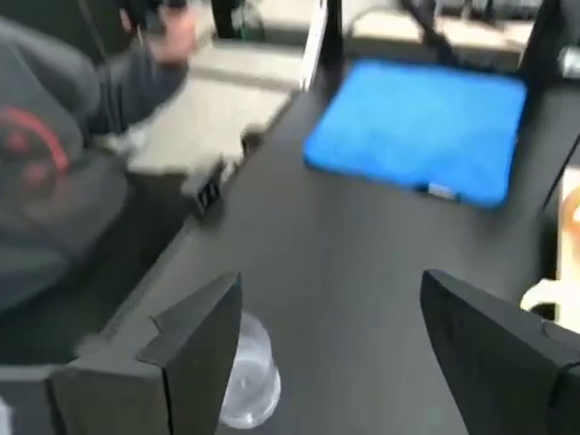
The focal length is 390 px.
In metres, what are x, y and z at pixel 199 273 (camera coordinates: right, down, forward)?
(-0.105, 0.065, 0.456)

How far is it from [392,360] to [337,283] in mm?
98

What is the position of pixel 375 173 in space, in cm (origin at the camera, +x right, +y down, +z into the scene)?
(11.4, -5.9, 52.4)

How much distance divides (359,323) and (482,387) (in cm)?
32.6

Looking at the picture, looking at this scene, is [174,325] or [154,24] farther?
[154,24]

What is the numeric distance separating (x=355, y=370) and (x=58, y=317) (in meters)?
0.537

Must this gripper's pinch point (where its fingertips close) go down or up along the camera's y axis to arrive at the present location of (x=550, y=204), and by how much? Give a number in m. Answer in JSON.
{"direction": "up", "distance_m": 0.034}

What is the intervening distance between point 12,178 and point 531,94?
78.0 cm

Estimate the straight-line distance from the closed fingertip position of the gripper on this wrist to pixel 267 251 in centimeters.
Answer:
35.7

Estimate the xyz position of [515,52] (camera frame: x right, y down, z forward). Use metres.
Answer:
(0.383, -0.281, 0.657)

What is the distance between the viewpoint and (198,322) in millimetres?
73

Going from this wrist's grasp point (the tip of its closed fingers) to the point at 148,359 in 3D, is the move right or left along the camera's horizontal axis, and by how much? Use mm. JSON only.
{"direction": "left", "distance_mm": 33}

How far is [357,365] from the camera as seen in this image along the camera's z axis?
367mm

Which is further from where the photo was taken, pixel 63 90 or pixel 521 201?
pixel 63 90

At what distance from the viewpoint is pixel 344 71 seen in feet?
2.298

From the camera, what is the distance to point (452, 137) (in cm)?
55.2

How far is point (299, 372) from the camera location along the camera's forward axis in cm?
36.9

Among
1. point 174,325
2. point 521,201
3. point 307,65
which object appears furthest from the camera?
point 307,65

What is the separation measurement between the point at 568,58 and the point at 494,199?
322mm

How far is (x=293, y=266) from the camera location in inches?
17.58

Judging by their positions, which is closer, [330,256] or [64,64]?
[330,256]

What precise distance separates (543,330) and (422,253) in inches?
15.09

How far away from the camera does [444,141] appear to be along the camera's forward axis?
54.7cm

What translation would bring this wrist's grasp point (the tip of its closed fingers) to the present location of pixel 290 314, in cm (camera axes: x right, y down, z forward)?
(-1.1, 8.3, 29.9)

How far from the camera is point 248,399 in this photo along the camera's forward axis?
1.051 ft

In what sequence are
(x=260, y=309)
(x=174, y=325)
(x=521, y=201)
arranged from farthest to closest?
(x=521, y=201), (x=260, y=309), (x=174, y=325)

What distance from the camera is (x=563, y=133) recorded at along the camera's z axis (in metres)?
0.534
